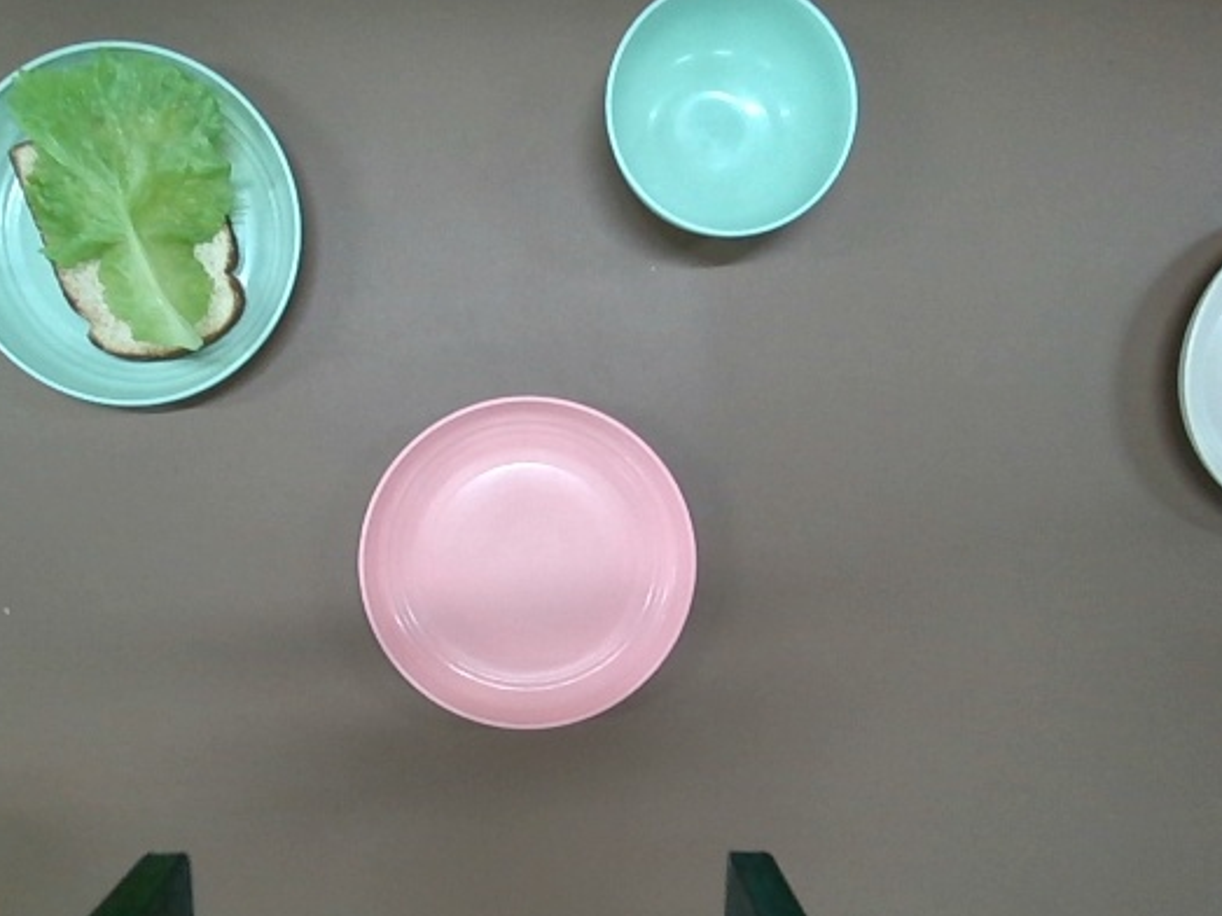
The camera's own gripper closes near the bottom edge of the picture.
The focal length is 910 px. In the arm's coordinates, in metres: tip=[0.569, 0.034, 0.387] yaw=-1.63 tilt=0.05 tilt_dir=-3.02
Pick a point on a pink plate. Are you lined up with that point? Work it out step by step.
Pink plate: at (529, 531)
Spot straight below the gripper: (496, 542)
Error right in the picture ~ 0.021 m
Error up in the picture ~ 0.006 m
Picture right, in the arm's axes = (cos(yaw), sin(yaw)) = (cos(-1.63), sin(-1.63)) = (-0.059, -0.998)
Picture up, in the arm's axes = (-sin(yaw), cos(yaw)) = (0.998, -0.059)
Move = error right * picture right + error up * picture up = 0.021 * (-0.059, -0.998) + 0.006 * (0.998, -0.059) = (0.005, -0.021) m
Goal = tip + move = (0.569, 0.034) + (0.005, -0.021) = (0.574, 0.013) m
Length of the move = sqrt(0.005**2 + (-0.021)**2) = 0.022 m
Lined up (within 0.02 m)? 0.022 >= 0.02, so no
